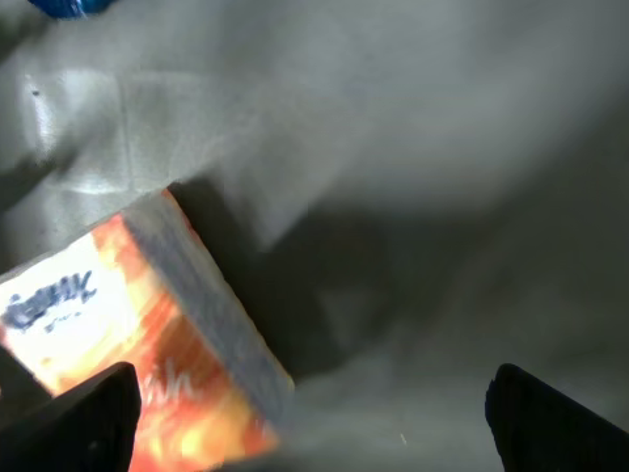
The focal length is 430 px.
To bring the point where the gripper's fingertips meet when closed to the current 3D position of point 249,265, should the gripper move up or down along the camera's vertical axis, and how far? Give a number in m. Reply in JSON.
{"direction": "up", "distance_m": 0.025}

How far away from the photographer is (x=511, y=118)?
10.6cm

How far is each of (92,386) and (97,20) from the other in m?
0.089

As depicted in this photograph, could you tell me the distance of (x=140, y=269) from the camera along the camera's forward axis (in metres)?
0.099

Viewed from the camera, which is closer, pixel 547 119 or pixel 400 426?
pixel 547 119

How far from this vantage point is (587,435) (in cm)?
6.3

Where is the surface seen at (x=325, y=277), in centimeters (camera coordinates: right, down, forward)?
(0.3, 1.2, 12.5)

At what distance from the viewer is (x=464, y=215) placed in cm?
11.5

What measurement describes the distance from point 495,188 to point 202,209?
0.263 ft

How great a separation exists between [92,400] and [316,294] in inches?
2.60

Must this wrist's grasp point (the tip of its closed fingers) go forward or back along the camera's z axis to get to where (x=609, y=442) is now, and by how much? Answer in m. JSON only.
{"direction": "back", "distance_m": 0.034}

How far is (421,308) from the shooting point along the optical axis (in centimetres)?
12.5

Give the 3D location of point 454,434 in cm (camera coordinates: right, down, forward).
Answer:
(4.5, 6.5, 13.8)

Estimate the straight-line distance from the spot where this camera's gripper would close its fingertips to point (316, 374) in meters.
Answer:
0.042

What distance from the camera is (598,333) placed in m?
0.123

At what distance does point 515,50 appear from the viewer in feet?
0.330

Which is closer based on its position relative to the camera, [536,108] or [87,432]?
[87,432]

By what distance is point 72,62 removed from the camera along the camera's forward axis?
0.111 metres

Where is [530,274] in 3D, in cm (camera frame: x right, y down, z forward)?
(6.0, 1.1, 11.9)

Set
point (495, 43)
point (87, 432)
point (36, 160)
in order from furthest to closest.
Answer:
point (36, 160) > point (495, 43) > point (87, 432)

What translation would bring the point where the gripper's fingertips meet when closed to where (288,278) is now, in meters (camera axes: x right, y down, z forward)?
(-0.006, -0.021, 0.031)

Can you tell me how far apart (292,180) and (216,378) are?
5.5cm

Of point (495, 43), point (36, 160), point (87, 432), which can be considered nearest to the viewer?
point (87, 432)

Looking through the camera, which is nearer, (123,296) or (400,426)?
(123,296)

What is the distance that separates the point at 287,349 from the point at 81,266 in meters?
0.064

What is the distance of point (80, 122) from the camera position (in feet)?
0.382
